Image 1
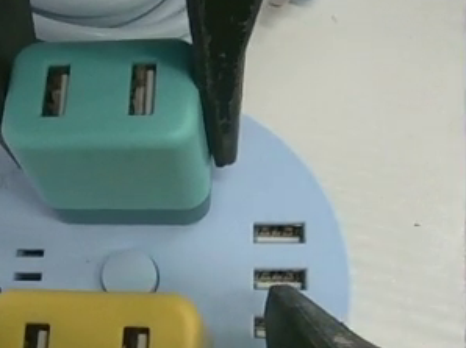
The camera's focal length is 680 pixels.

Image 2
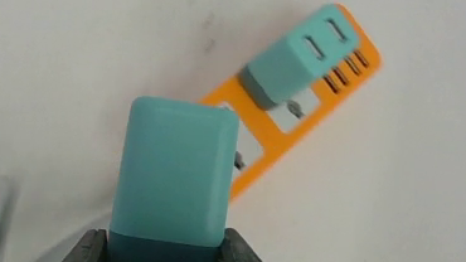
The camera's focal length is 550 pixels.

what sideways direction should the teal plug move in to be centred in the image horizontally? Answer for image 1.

right

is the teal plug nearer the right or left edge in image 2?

right

